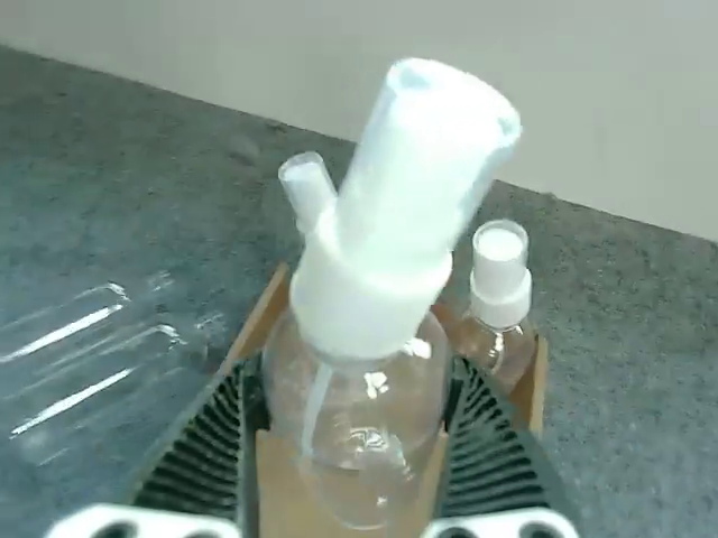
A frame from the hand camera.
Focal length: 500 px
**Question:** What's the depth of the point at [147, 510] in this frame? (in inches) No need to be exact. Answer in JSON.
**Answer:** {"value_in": 3}

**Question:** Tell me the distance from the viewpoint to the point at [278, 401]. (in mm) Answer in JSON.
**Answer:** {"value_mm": 111}

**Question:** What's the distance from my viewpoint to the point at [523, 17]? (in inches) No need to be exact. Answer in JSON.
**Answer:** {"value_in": 12}

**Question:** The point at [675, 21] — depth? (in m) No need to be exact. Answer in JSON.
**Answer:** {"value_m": 0.29}

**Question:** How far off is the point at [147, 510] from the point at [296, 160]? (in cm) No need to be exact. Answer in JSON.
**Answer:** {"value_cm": 14}

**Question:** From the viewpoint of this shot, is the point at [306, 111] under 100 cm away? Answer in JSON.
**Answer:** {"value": true}

